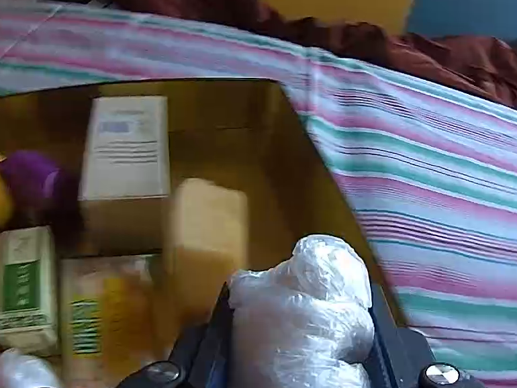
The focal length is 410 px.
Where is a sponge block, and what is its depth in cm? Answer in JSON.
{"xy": [207, 217], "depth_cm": 20.2}
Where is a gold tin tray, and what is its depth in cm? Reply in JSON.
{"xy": [233, 132], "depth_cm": 34.8}
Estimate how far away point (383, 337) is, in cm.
9.0
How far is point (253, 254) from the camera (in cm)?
27.1
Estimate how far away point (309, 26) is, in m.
0.53
